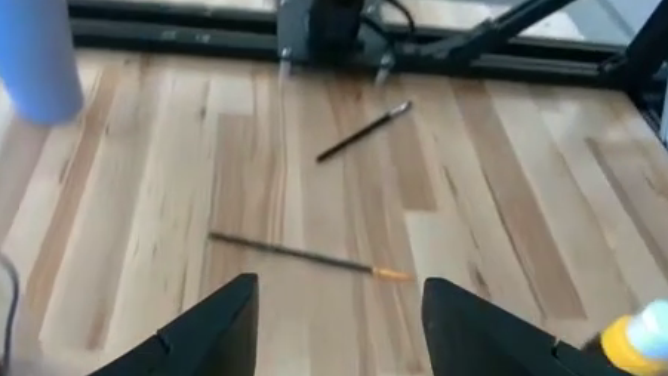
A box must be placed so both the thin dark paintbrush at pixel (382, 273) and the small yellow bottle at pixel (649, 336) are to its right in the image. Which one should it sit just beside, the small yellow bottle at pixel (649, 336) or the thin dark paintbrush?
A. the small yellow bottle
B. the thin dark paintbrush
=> B.
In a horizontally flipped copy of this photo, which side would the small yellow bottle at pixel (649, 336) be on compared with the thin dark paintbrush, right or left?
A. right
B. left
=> B.
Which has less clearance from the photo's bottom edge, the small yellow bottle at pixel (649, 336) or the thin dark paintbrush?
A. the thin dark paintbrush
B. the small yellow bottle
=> B.
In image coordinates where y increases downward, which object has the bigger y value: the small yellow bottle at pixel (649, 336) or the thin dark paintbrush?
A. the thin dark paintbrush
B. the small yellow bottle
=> B.
